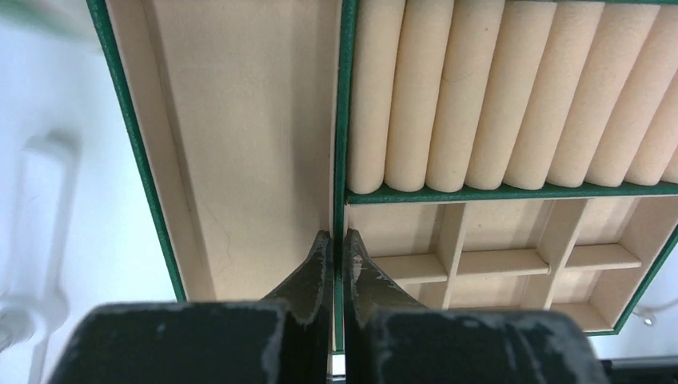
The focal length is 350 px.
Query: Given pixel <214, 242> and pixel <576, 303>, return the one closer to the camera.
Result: pixel <214, 242>
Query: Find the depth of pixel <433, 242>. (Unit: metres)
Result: 0.162
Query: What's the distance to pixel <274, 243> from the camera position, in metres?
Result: 0.156
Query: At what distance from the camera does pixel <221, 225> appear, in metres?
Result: 0.148
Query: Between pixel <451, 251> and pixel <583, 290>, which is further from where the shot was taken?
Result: pixel <583, 290>
